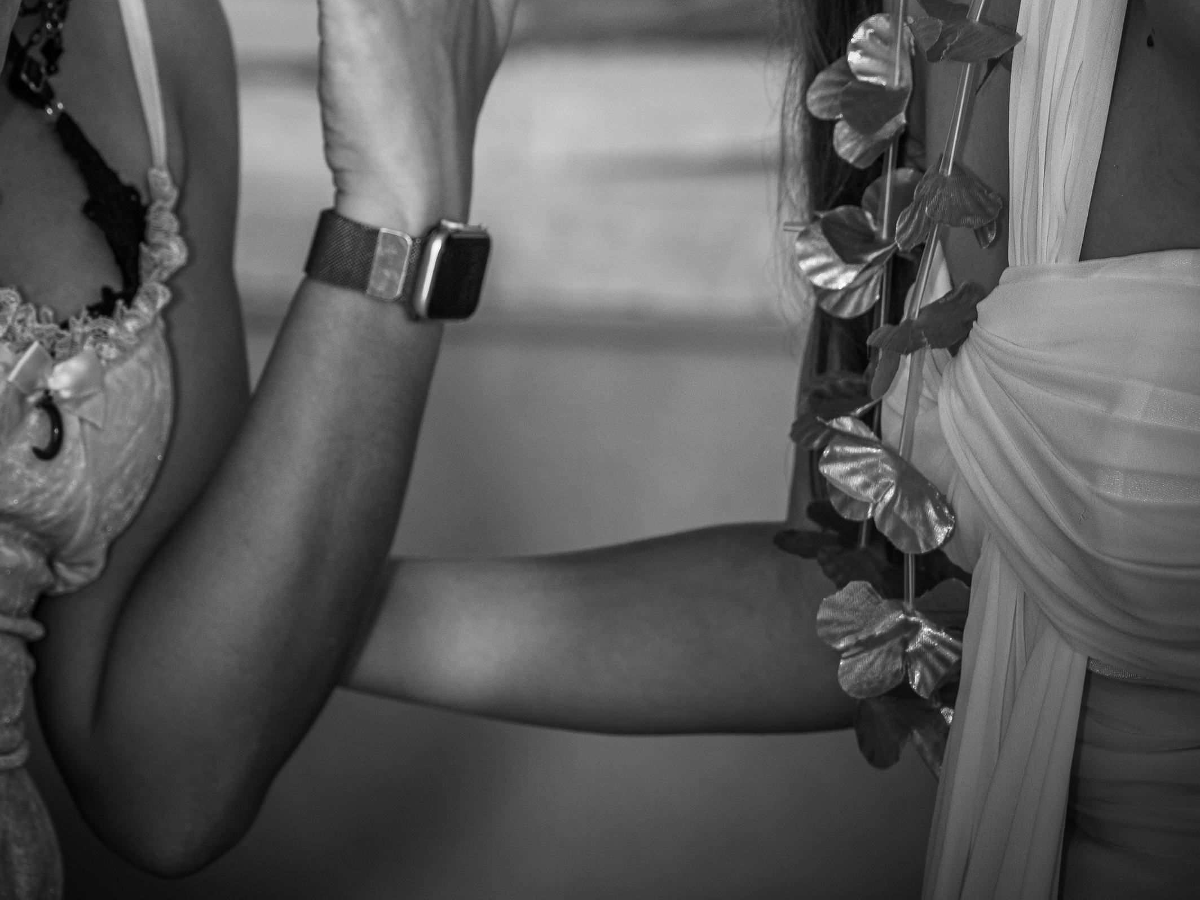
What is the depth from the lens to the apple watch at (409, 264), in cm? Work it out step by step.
Edge pixels: (310, 247), (484, 279)
Actual size parallel to the image plane ≈ 5.8 cm
Apparent size = √((484 - 310)² + (279 - 247)²) = 177 px
Focal length ≈ 12680 px
Depth = focal length × actual size / apparent size = 12680 × 5.8 / 177 = 415.5 cm
